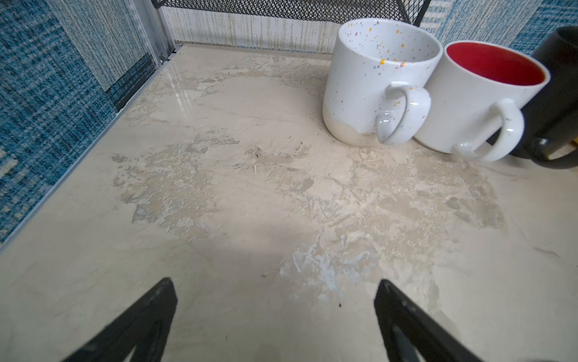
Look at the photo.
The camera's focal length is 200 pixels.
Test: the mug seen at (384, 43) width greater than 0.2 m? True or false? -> False
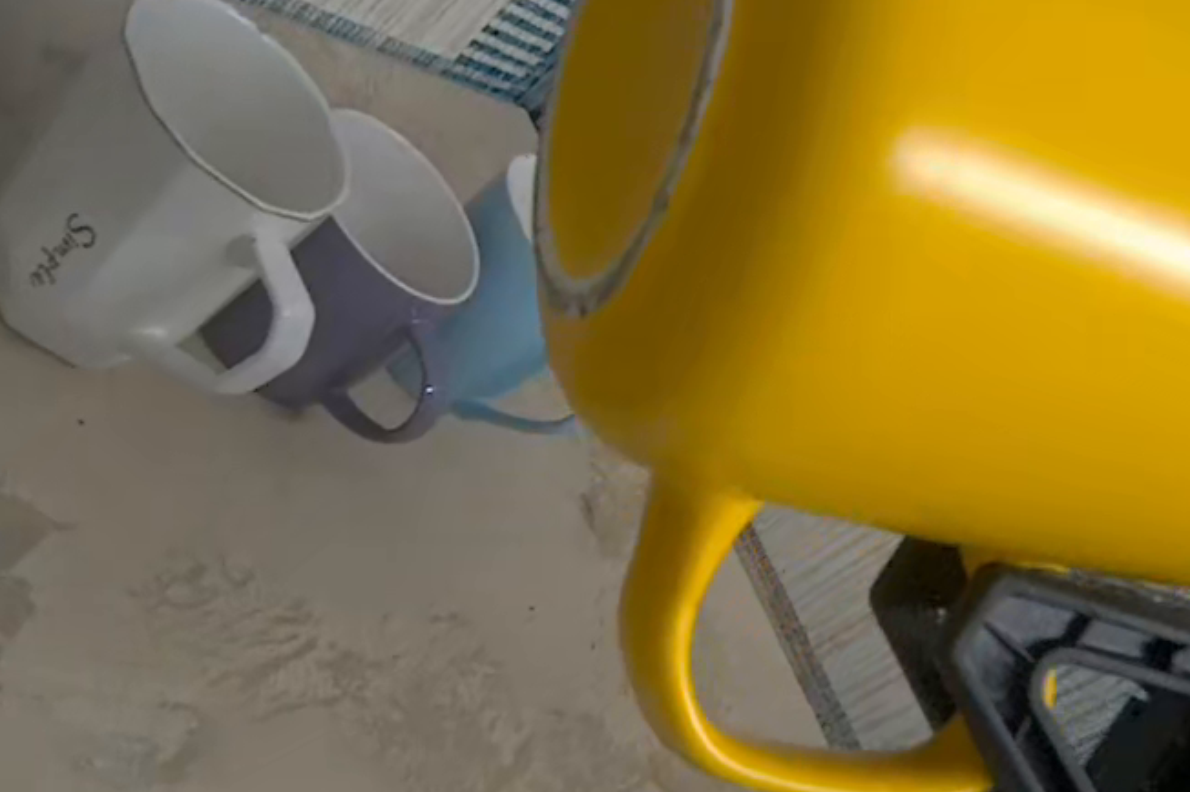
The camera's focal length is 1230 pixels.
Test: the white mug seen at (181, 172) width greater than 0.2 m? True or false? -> False
